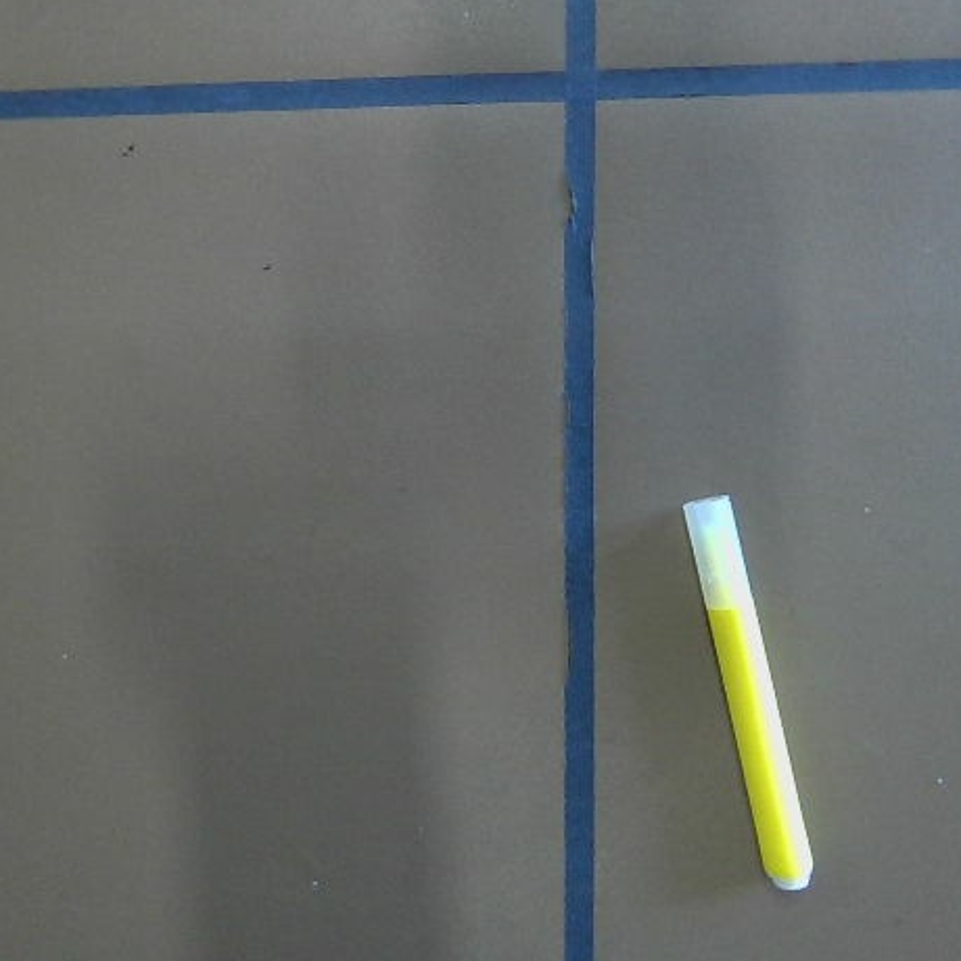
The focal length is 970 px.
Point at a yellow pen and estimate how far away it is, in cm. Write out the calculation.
Location: (732, 617)
Edges: (706, 498), (793, 889)
Apparent size = √((793 − 706)² + (889 − 498)²) = 401 px
Physical size ≈ 13.6 cm
Distance = focal length × physical size / apparent size = 970 × 13.6 / 401 = 32.9 cm
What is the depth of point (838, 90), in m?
0.327
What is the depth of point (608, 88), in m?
0.332
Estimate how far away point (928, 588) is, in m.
0.328
